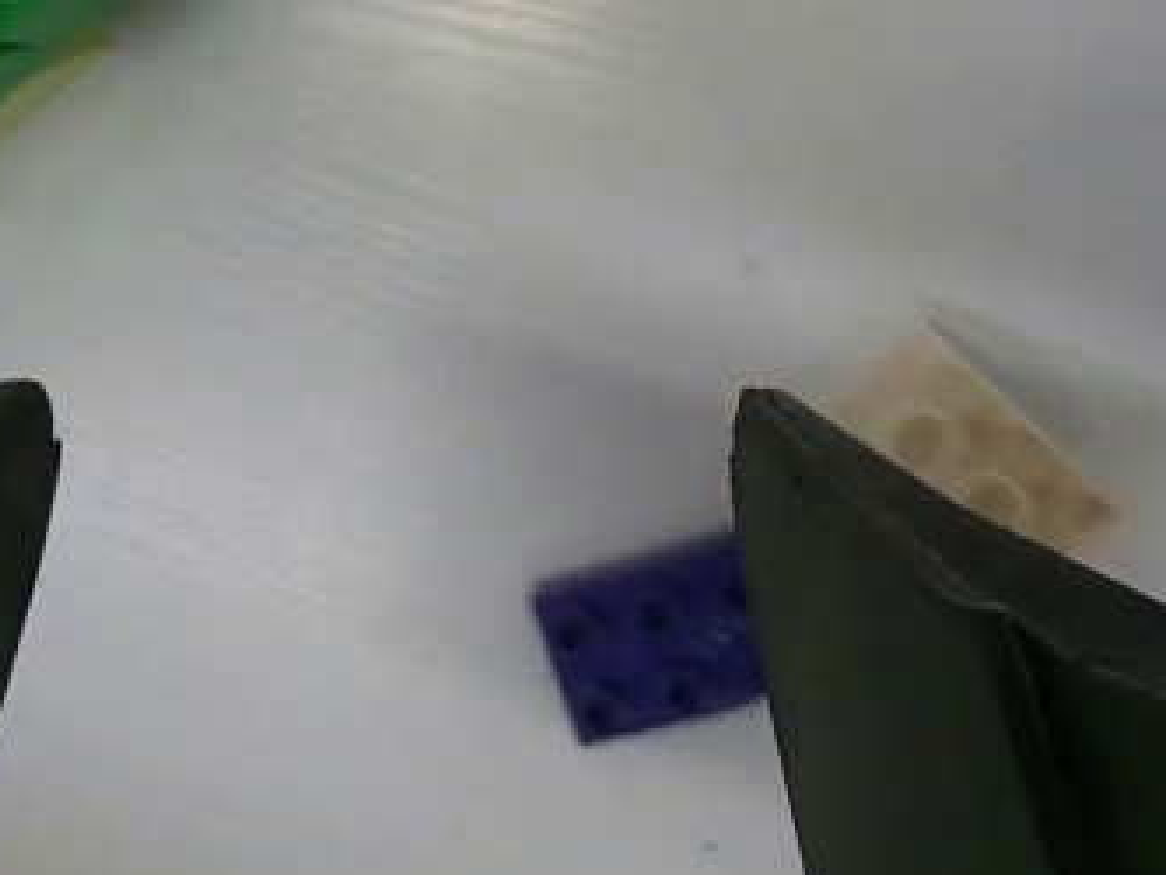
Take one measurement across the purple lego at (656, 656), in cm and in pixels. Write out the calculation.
Actual size ≈ 3.0 cm
Edge pixels: (633, 560), (673, 723)
Apparent size = √((673 - 633)² + (723 - 560)²) = 168 px
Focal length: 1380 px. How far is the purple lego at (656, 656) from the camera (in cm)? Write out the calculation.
Distance from the camera = focal length × actual size / apparent size = 1380 × 3.0 / 168 = 24.6 cm
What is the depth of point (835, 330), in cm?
25.3
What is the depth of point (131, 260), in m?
0.278
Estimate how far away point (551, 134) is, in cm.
25.9
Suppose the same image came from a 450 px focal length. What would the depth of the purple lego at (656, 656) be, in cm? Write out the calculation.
Distance from the camera = focal length × actual size / apparent size = 450 × 3.0 / 168 = 8.0 cm
